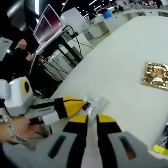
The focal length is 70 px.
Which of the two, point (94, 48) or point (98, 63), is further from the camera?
point (94, 48)

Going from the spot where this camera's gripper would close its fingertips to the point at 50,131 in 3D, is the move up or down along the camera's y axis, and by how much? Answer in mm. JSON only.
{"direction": "down", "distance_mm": 101}

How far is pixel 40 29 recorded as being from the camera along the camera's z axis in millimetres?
374

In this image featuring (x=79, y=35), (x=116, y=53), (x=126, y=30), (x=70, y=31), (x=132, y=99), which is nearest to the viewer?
(x=132, y=99)

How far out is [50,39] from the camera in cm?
25.2

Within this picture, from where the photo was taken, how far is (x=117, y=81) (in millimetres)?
148

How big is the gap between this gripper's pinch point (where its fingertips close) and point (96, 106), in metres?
0.020

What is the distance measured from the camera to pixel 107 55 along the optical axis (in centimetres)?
23.2

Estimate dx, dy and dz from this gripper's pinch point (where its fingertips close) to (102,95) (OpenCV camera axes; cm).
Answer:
(1.7, -2.8, 2.5)

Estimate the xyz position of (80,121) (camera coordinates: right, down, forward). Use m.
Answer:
(-0.005, 0.047, 0.085)

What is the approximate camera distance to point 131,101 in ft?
0.337

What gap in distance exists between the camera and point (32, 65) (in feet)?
0.988

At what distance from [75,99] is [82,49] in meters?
1.881

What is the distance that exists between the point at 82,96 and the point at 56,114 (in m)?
0.090

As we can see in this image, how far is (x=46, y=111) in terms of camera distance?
0.115 metres

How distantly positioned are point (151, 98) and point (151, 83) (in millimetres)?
30

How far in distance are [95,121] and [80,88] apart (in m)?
0.110

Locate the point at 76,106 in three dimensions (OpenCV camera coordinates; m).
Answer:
(-0.017, 0.047, 0.145)

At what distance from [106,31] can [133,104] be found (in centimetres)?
389.8

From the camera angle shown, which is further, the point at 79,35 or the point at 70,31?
the point at 70,31

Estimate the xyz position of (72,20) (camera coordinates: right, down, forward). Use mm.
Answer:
(-767, -3602, 3010)

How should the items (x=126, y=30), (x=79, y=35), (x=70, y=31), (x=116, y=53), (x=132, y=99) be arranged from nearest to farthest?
1. (x=132, y=99)
2. (x=116, y=53)
3. (x=126, y=30)
4. (x=79, y=35)
5. (x=70, y=31)

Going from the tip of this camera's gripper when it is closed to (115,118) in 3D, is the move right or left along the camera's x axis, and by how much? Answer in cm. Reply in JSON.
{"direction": "right", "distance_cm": 2.8}

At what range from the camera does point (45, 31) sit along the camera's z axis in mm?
382

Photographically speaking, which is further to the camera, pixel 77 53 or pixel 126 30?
pixel 77 53

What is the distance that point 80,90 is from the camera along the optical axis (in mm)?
212

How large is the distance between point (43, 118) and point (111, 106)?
0.412 feet
